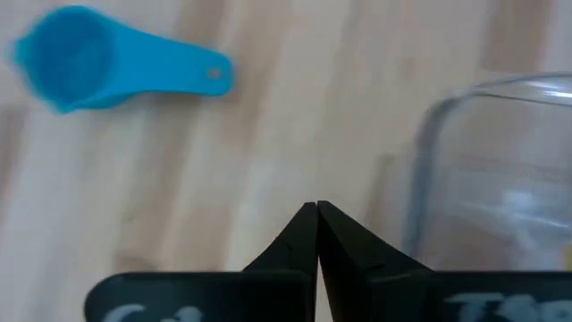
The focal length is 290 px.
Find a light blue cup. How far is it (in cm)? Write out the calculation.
Pixel: (92, 62)
Edges: (18, 64), (195, 44)
Size in the image = sqrt((195 - 18)^2 + (64 - 44)^2) = 178 px
True size: about 11.7 cm
Distance from the camera = focal length * true size / size in the image = 290 * 11.7 / 178 = 19.1 cm
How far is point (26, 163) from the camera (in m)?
0.219
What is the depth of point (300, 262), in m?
0.062
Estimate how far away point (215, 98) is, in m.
0.212
